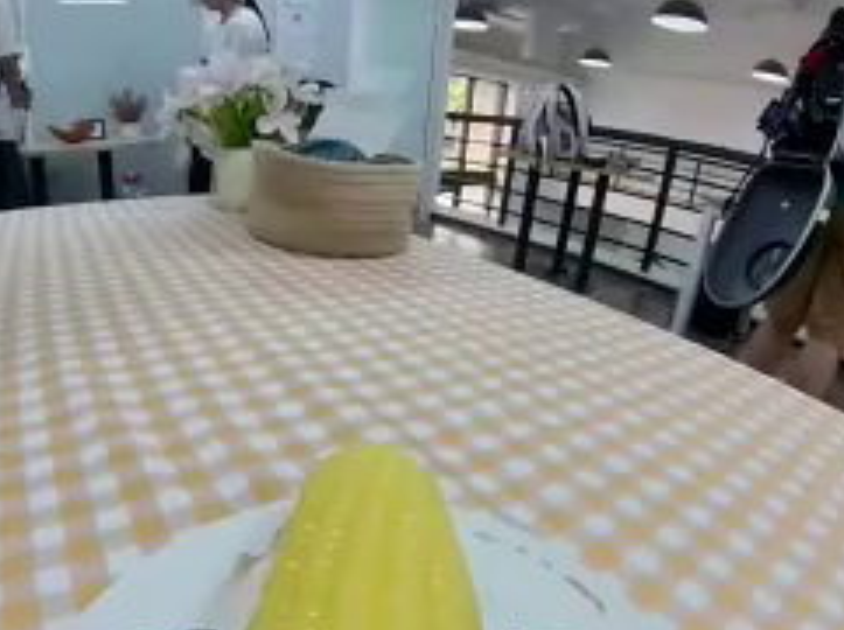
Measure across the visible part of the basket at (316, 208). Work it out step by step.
Real size ≈ 14.8 cm
Opposite edges: (255, 194), (415, 215)
Apparent size = √((415 - 255)² + (215 - 194)²) = 161 px
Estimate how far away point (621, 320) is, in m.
0.38
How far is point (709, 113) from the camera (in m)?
4.67
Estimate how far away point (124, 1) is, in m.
2.62
